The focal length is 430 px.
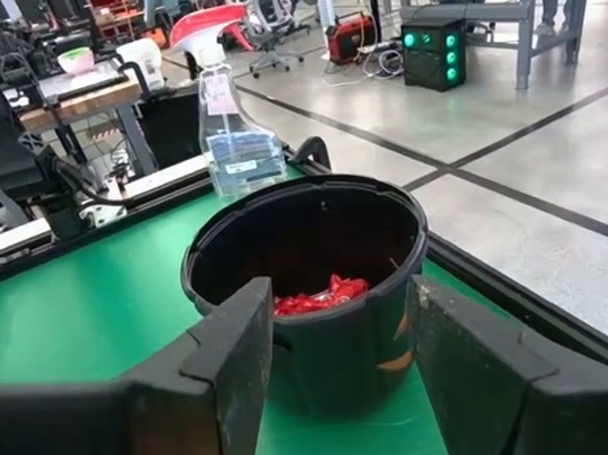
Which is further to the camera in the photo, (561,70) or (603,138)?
(561,70)

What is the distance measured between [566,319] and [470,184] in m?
1.917

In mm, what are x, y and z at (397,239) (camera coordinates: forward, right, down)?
(351, 76, 10)

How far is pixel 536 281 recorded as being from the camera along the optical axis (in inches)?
60.03

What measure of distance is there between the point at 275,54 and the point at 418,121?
264.5 cm

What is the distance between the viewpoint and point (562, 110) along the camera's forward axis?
2.593m

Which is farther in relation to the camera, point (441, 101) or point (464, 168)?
point (441, 101)

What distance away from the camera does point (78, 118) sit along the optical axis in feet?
5.897

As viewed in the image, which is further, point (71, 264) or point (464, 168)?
point (464, 168)

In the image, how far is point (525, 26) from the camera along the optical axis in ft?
9.286

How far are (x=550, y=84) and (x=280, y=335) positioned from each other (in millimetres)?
3395

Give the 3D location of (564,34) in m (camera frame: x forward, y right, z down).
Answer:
(3.119, 1.903, -1.414)

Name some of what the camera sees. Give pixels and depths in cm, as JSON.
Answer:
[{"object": "red trigger", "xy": [206, 24], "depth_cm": 46.9}, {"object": "black bucket", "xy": [306, 262], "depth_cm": 40.9}]

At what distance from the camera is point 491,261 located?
165.1 cm

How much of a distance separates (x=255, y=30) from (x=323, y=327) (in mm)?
5162

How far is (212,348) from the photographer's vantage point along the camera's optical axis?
0.225ft

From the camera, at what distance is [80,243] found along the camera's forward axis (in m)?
0.640

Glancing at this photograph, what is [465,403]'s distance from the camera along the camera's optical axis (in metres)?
0.077
